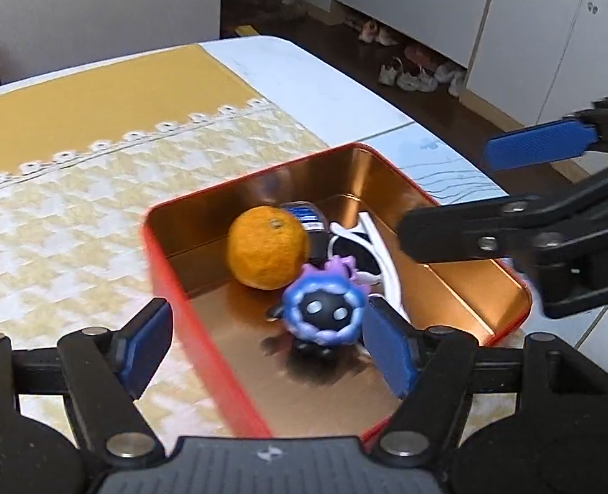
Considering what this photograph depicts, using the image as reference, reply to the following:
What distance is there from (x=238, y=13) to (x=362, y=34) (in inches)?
28.92

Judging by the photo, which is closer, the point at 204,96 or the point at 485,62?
the point at 204,96

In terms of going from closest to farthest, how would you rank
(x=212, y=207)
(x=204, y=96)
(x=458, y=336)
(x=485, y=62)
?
(x=458, y=336) < (x=212, y=207) < (x=204, y=96) < (x=485, y=62)

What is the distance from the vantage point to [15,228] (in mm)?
326

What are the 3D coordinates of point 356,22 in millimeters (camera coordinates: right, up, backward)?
(324, 1306, -2517)

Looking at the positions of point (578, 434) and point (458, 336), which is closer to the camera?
point (578, 434)

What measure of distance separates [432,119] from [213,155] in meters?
1.754

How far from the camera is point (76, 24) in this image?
103.4 cm

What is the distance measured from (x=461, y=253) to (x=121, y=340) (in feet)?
0.327

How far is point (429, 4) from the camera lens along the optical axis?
1982 mm

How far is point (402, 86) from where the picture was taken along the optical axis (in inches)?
83.10

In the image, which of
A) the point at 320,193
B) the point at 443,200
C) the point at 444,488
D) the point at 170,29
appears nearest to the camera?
the point at 444,488

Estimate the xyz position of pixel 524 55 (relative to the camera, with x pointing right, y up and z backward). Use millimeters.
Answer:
(965, 789, -1723)

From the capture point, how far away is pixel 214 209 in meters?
0.310

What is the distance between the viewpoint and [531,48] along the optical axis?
1687 mm

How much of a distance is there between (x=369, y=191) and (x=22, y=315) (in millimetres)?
278

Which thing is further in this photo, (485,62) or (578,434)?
(485,62)

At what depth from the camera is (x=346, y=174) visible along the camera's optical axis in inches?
14.59

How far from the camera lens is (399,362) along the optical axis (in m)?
0.110

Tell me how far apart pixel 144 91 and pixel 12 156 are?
0.554 ft

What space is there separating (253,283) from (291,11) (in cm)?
269.0

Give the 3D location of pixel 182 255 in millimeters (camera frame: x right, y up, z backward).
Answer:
(-85, -6, -320)

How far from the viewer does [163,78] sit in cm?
50.5
